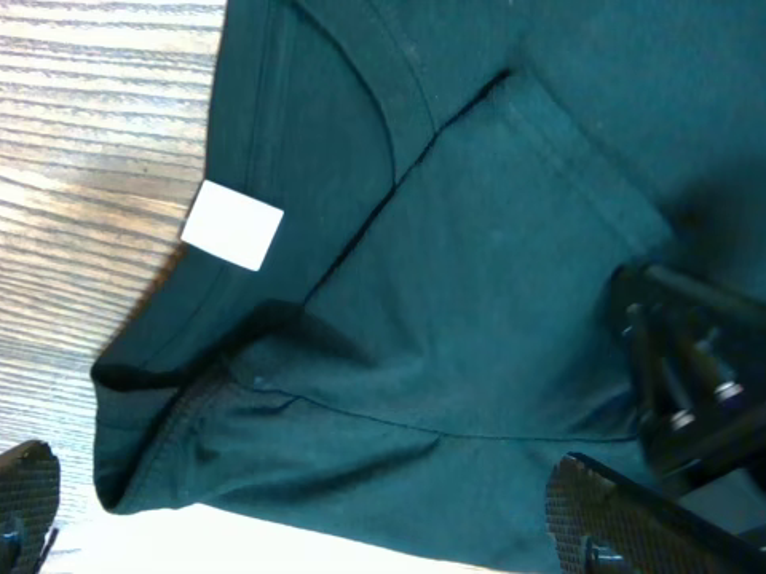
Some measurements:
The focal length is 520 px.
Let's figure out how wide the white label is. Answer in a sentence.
The width across the white label works out to 3.5 cm.
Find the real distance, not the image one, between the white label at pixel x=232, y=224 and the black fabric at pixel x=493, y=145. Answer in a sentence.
The Euclidean distance from the white label at pixel x=232, y=224 to the black fabric at pixel x=493, y=145 measures 11.5 cm.
